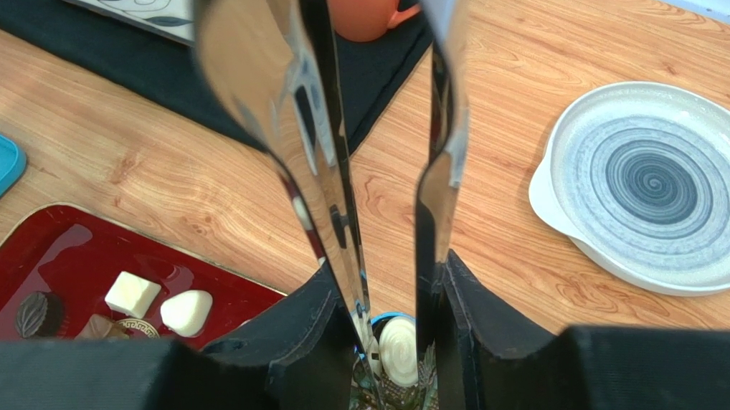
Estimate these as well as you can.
> Of left or right, which half of the picture lacks the round white plate near [665, 178]?
Left
> Rotate the picture 90 degrees clockwise: which edge, bottom or top, is the red tray near [65, 252] now closer to?
Top
